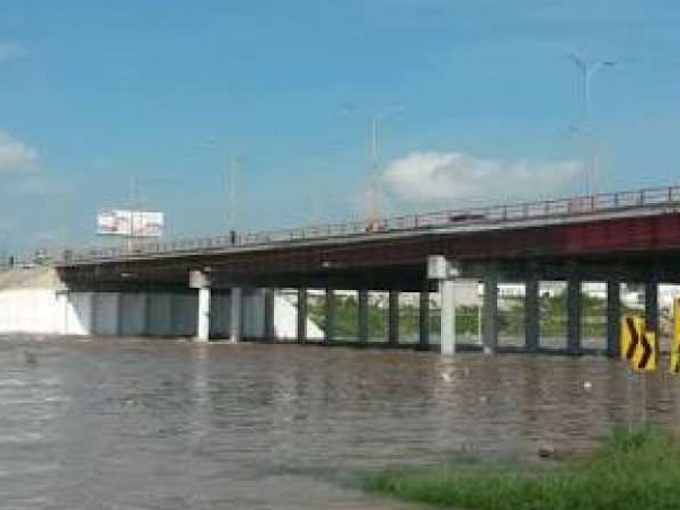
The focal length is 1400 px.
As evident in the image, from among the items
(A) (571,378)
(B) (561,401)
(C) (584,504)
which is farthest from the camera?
(A) (571,378)

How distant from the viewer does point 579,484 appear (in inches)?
734

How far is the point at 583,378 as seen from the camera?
65.6m

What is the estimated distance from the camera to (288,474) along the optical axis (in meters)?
24.3

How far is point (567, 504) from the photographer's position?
17721 mm

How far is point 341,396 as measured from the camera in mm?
48936

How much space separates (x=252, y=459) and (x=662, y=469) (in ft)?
31.1

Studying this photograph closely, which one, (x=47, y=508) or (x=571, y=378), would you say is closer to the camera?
(x=47, y=508)

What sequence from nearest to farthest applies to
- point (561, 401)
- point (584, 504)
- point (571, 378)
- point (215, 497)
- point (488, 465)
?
point (584, 504)
point (215, 497)
point (488, 465)
point (561, 401)
point (571, 378)

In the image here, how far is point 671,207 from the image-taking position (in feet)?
259

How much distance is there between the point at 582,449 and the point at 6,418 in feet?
52.0

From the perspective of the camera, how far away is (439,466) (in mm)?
25004

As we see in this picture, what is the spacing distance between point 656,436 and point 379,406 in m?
21.2

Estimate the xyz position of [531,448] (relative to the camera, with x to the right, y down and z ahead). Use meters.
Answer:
(3.98, 4.01, 29.25)

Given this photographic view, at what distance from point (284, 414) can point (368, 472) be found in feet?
49.7

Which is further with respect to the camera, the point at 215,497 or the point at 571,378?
the point at 571,378

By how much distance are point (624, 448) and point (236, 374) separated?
45098mm

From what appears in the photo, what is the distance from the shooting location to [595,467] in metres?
21.1

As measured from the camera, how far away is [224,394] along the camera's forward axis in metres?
49.2

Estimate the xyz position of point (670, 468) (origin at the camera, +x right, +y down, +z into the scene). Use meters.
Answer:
(4.59, 2.97, 19.61)

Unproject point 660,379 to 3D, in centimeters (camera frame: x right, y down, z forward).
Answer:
(1459, 567, 6420)

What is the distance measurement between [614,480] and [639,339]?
6367 millimetres

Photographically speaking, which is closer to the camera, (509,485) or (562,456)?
(509,485)
